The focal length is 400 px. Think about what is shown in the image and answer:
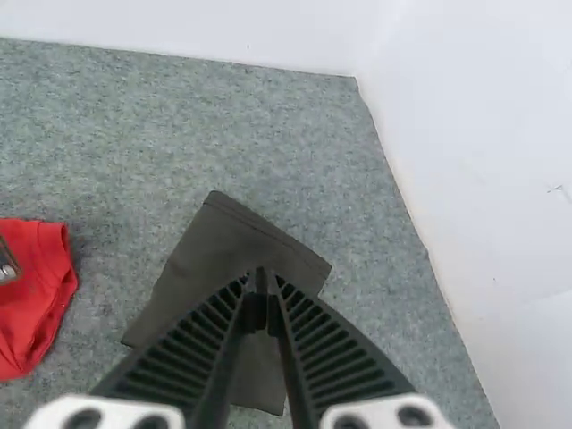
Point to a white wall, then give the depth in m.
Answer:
[465, 135], 0.468 m

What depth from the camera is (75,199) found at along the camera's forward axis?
381 mm

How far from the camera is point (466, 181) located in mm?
473

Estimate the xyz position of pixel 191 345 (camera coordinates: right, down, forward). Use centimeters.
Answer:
(-2.5, 3.1, 9.6)

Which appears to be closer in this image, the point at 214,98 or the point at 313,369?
the point at 313,369

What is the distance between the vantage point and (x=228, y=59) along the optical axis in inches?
21.35

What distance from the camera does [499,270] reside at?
44.7cm

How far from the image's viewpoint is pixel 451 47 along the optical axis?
0.472 metres

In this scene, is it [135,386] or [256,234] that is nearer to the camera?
[135,386]

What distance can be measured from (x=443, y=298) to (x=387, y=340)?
0.364 feet

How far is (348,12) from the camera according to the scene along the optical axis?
1.741ft

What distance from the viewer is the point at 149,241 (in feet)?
1.289

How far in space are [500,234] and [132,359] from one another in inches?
17.25

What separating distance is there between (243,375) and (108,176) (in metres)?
0.234

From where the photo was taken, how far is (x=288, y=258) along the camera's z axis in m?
0.415

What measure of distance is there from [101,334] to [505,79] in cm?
45.5

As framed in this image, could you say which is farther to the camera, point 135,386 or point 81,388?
point 81,388

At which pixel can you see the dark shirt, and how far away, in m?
(223, 259), 0.393 m

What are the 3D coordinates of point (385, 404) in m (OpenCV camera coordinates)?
(0.017, 0.035, 0.075)
